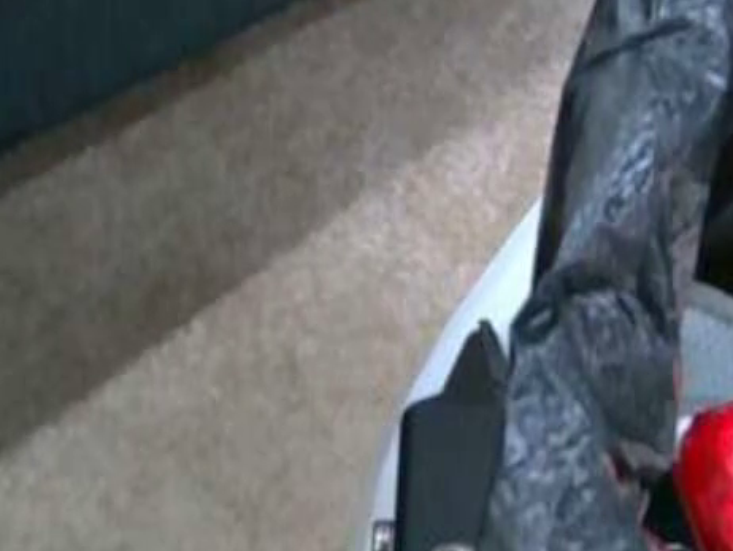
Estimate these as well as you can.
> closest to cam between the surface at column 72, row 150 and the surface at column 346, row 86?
surface at column 72, row 150
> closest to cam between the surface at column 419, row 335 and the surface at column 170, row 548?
surface at column 170, row 548
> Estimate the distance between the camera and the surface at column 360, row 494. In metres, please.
0.466
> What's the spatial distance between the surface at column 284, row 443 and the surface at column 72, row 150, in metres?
0.208
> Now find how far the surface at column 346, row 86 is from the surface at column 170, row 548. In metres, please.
0.306
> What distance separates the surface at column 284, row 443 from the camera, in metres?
0.471
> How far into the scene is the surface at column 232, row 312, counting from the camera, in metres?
0.506
